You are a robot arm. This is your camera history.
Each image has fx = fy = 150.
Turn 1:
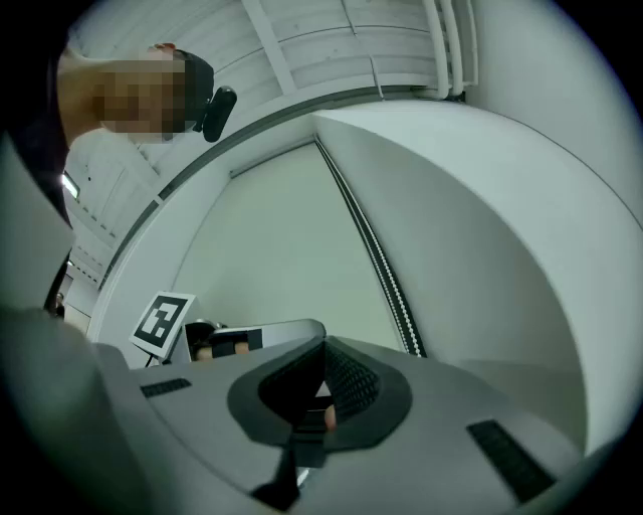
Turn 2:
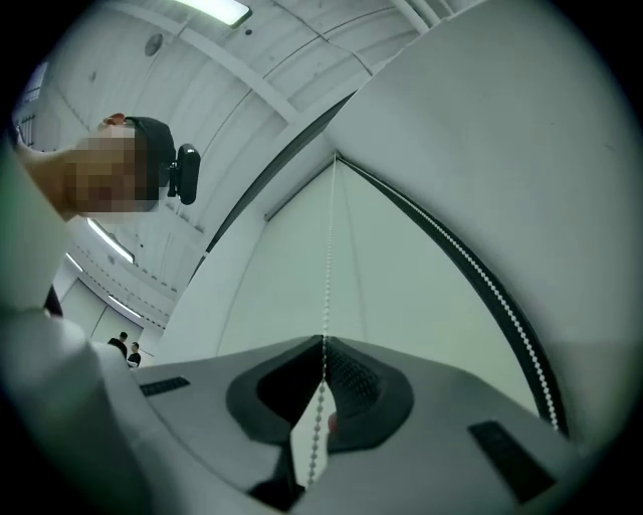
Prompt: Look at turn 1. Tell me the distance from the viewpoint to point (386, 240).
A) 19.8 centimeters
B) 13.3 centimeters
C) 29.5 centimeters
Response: C

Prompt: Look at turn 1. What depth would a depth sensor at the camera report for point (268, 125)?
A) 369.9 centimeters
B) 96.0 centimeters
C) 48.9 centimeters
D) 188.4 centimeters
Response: B

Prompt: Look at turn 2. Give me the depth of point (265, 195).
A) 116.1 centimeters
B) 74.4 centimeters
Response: A

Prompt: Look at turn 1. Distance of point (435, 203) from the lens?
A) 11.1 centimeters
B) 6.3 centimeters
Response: A

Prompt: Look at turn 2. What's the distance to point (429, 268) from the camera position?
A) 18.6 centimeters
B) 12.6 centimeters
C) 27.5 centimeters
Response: A

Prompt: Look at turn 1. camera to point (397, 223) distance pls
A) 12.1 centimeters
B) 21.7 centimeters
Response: B

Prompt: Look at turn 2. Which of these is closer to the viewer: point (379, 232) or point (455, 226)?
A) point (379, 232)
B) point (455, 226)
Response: B

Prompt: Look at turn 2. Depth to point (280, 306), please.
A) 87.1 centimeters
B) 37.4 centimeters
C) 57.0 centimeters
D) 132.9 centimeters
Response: B

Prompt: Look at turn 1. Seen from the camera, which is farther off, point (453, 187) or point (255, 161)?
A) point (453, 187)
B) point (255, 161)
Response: B

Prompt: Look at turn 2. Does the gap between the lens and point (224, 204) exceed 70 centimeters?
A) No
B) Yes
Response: B

